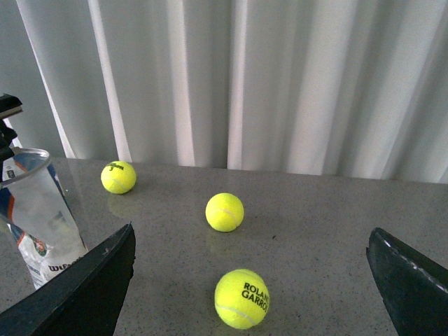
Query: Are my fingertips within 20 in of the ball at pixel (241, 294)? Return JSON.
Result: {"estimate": true}
